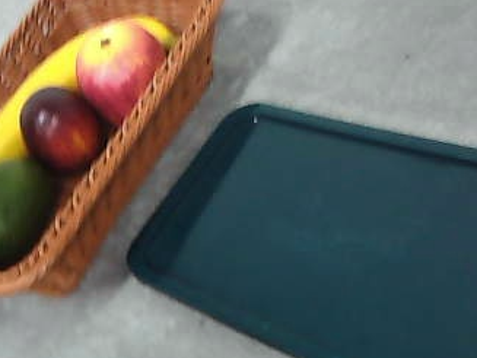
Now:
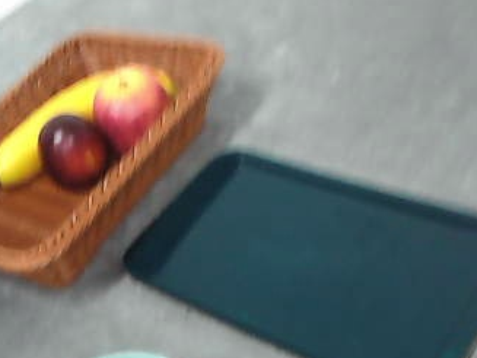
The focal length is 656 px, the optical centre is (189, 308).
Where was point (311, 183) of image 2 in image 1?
[340, 139]
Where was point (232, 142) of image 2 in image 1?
[246, 92]
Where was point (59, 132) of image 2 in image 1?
[41, 111]
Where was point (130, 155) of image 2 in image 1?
[118, 133]
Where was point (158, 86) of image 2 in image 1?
[148, 38]
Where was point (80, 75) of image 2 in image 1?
[69, 28]
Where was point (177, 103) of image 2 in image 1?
[170, 56]
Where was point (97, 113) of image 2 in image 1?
[80, 82]
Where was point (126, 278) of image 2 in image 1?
[132, 280]
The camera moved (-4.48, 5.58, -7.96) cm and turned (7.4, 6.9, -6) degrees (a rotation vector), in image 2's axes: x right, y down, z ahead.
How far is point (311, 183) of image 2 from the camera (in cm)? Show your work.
In image 1: (340, 139)
Lens distortion: small
Corrected for the turn = (340, 139) rotated by (-7.4, -6.9, 6) degrees = (268, 241)
Parallax in y = 241 − 183 = 58 px
Pixels from centre = 241 − 308 = -67 px
Depth = (focal length × move down − pixels from centre × move ahead) ÷ parallax = (656 × 5.58 − (-67) × (-7.96)) ÷ 58 = (3660.48 − 533.32) ÷ 58 = 3127.16 ÷ 58 = 53.9 cm
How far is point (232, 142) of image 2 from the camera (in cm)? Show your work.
In image 1: (246, 92)
Lens distortion: small
Corrected for the turn = (246, 92) rotated by (-7.4, -6.9, 6) degrees = (183, 186)
Parallax in x = 183 − 232 = -49 px
Pixels from centre = 183 − 189 = -6 px
Depth = (focal length × move right − pixels from centre × move ahead) ÷ parallax = (656 × (-4.48) − (-6) × (-7.96)) ÷ (-49) = (-2938.88 − 47.76) ÷ (-49) = -2986.64 ÷ (-49) = 61.0 cm
